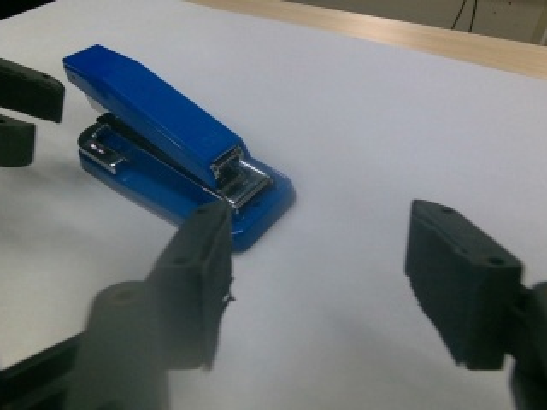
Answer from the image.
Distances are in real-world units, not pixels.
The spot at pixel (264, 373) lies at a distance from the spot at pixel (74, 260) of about 106 millimetres.
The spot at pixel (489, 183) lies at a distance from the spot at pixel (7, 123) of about 219 millimetres.
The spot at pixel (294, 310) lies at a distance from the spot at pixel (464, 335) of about 81 millimetres.
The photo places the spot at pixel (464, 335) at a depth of 72 millimetres.
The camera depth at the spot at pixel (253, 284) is 156 millimetres.
